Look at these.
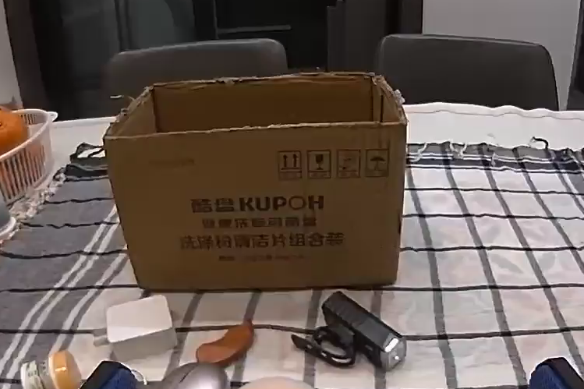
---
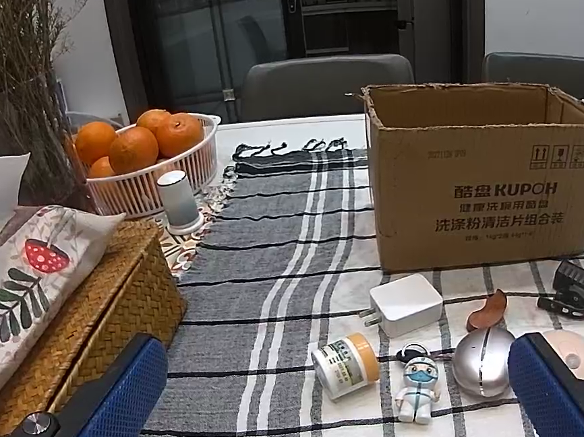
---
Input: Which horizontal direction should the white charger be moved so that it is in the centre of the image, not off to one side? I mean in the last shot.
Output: Left.
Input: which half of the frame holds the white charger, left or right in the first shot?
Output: Left.
